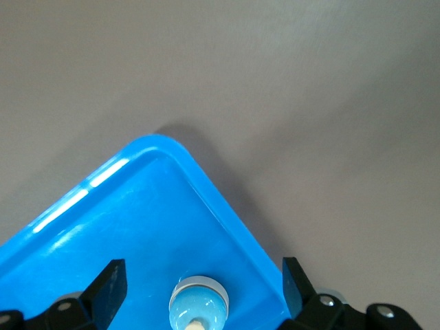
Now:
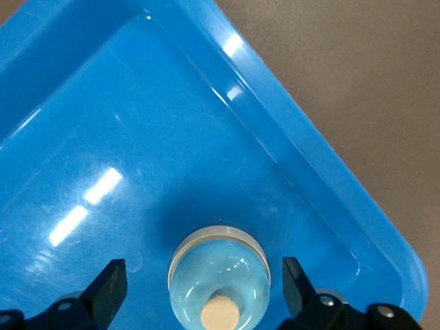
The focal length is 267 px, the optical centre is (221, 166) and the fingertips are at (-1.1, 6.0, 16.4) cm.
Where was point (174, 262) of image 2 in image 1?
[173, 296]
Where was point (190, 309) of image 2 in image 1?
[179, 326]
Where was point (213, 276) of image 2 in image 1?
[193, 309]
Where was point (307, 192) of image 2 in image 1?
[255, 264]
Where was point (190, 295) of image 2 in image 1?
[180, 318]
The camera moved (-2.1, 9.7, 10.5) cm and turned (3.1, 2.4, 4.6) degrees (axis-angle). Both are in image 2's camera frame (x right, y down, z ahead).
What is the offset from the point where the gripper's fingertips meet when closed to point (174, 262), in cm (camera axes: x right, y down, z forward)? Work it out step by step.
Match in image 1: (173, 296)
Lens distortion: small
Without the rotation = (173, 296) rotated by (-3.1, -2.4, -4.6) degrees = (171, 320)
Shift in y = 320 - 262 = 58 px
Pixels from centre = 320 - 166 = 154 px
Depth = (focal length * move down - pixels from centre * move ahead) / shift = (267 * 9.7 - 154 * 10.5) / 58 = (2589.9 - 1617) / 58 = 972.9 / 58 = 16.8 cm
Right of the camera = (x - centre x) * depth / focal length = (174 - 221) * 16.8 / 267 = -3.0 cm
Down from the camera = (y - centre y) * depth / focal length = (262 - 166) * 16.8 / 267 = 6.0 cm
From the fingertips = (right, down, depth) - fingertips = (-3.0, 6.0, 16.8) - (-1.1, 6.0, 16.4) = (-1.9, 0.0, 0.4) cm
Would closing now pinch that exact spot? yes
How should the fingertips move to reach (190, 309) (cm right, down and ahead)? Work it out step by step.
Match in image 1: (179, 326)
Lens distortion: small
Without the rotation = (179, 326) rotated by (-3.1, -2.4, -4.6) degrees = (180, 351)
Shift in y = 351 - 309 = 42 px
Pixels from centre = 351 - 166 = 185 px
Depth = (focal length * move down - pixels from centre * move ahead) / shift = (267 * 9.7 - 185 * 10.5) / 42 = (2589.9 - 1942.5) / 42 = 647.4 / 42 = 15.4 cm
Right of the camera = (x - centre x) * depth / focal length = (190 - 221) * 15.4 / 267 = -1.8 cm
Down from the camera = (y - centre y) * depth / focal length = (309 - 166) * 15.4 / 267 = 8.2 cm
From the fingertips = (right, down, depth) - fingertips = (-1.8, 8.2, 15.4) - (-1.1, 6.0, 16.4) = (-0.7, 2.2, -1.0) cm
Would closing now pinch that exact spot? no
